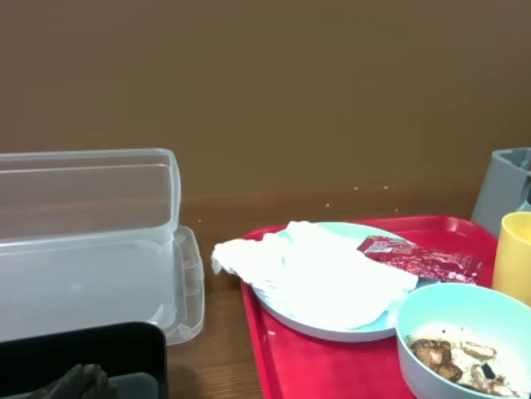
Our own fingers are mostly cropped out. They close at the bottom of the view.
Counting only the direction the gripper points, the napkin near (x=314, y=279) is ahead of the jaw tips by 0.261 meters.
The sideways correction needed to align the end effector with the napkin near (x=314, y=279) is 0.008 meters to the left.
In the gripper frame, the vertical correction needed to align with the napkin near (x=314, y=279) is 0.134 meters down.
